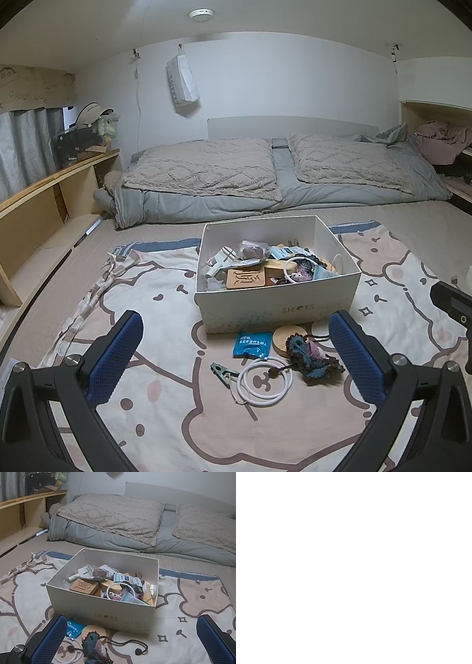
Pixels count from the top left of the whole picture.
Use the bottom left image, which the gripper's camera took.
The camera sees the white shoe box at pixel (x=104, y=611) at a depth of 14.9 inches.
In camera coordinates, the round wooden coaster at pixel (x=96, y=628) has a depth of 15.2 inches.
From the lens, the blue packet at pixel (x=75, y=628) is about 15.0 inches away.
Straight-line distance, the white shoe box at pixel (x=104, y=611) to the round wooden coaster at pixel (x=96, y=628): 2.2 inches.
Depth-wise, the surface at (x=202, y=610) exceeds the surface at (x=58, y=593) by 2.8 inches.
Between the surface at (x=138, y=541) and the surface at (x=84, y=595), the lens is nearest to the surface at (x=84, y=595).
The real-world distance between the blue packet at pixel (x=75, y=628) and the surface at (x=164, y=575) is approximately 16.6 inches.
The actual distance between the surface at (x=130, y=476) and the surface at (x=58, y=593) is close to 43.8 inches.
